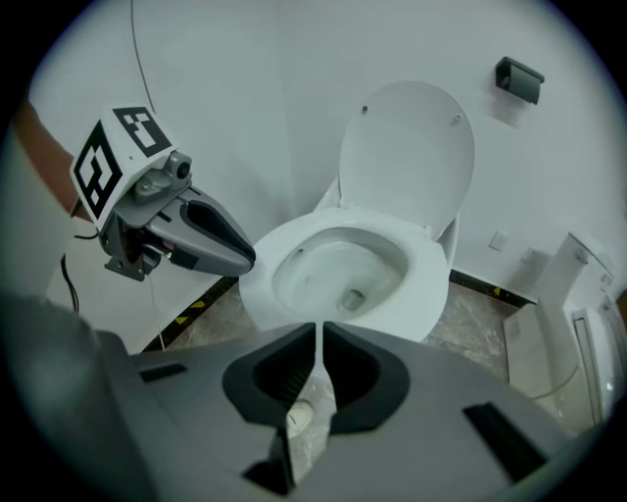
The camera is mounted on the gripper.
The surface at <395, 122> is how far from the camera?
0.292 meters from the camera.
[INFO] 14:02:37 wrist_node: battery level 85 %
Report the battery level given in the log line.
The battery level is 85 %.
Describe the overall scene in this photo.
A white toilet with its cover up stands in the corner of a small room with pale walls and a grey floor. A grey gripper fills the bottom of the view, and another gripper carrying a cube with black-and-white markers reaches in from the left. A dark paper holder is mounted on the wall at the upper right, and a white appliance-like object sits at the right edge.
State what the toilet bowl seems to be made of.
It seems to be made of glossy white ceramic.
